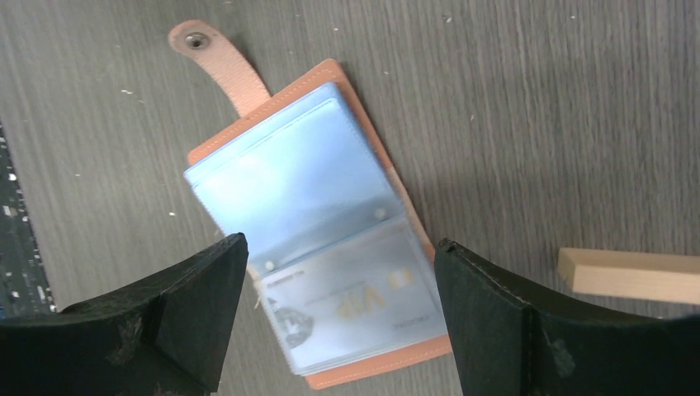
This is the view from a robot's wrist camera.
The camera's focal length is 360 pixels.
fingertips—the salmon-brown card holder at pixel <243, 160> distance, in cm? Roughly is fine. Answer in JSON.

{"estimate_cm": 7}

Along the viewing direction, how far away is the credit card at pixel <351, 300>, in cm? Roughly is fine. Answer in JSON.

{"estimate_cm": 18}

